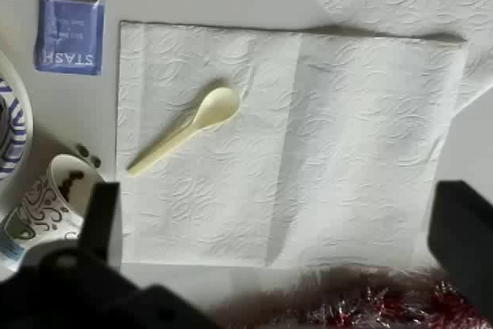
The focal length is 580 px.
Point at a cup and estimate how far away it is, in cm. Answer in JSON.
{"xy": [44, 218], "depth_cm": 56.5}
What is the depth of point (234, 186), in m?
0.640
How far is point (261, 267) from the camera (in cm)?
68.6
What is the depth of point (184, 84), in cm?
59.1
